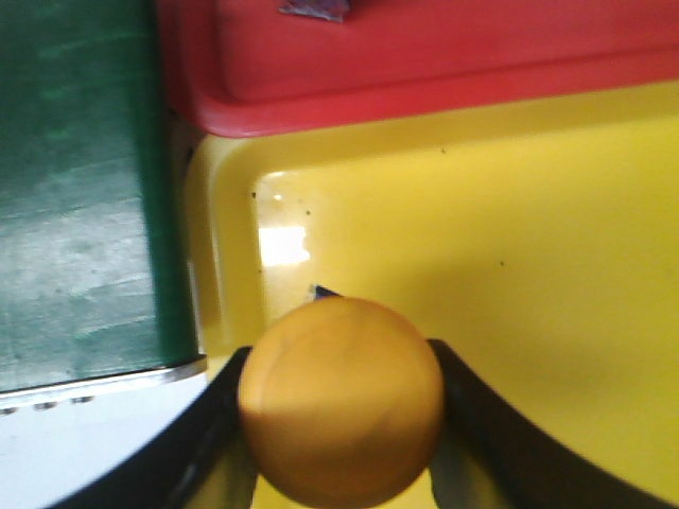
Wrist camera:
Input: Depth to the surface at (225, 284), please.
[A] 0.224m
[B] 0.111m
Output: [A] 0.224m
Input: Depth to the surface at (476, 329), please.
[A] 0.402m
[B] 0.254m
Output: [B] 0.254m
Input: From where this photo was taken, how far away is the surface at (528, 301)?
[A] 0.254m
[B] 0.181m
[C] 0.129m
Output: [A] 0.254m
Input: Depth reading at the surface at (411, 176)?
[A] 0.516m
[B] 0.255m
[C] 1.046m
Output: [B] 0.255m
